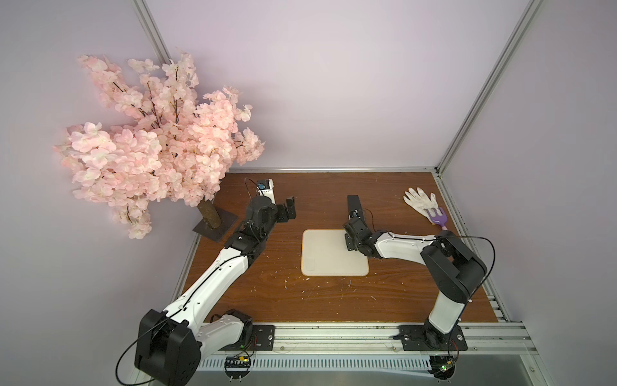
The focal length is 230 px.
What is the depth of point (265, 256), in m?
0.938
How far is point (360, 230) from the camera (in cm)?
75.1
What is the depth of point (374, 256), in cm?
70.4
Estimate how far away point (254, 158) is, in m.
0.780
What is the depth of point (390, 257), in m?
0.649
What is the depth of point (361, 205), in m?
1.090
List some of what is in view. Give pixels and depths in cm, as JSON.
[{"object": "pink cherry blossom tree", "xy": [199, 137], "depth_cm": 65.2}, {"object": "dark metal tree base plate", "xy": [203, 228], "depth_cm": 102.4}, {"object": "white work glove", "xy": [416, 200], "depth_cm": 110.3}]
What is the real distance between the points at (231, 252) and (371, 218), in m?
0.522
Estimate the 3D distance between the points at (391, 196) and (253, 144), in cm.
69.5
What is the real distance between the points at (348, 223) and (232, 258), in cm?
38.0
